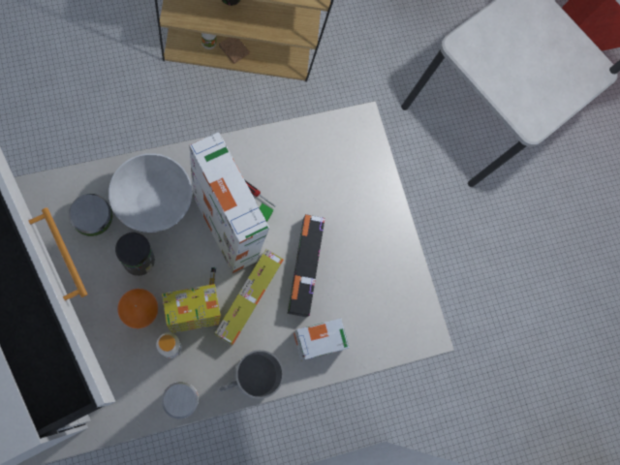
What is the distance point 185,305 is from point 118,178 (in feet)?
1.11

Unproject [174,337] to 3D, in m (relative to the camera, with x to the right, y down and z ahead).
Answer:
(-0.253, 0.197, 1.217)

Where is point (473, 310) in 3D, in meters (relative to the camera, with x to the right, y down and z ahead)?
(0.576, 0.276, 2.358)

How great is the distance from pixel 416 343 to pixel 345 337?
0.575ft

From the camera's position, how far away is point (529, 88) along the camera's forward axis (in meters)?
2.07

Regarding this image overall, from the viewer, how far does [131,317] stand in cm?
125.5

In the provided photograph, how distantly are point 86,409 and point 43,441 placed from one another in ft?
0.23

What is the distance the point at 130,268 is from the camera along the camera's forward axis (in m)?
1.26

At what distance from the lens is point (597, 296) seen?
2.44 m

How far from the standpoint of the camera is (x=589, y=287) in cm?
244.7

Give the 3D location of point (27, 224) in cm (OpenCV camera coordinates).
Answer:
(-44.1, -1.3, 100.0)

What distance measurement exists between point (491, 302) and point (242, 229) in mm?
1516

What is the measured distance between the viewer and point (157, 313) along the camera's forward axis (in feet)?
4.25

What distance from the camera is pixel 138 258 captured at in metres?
1.23

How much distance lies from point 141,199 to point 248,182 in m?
0.23

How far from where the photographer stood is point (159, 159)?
53.31 inches

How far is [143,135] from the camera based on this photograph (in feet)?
7.62
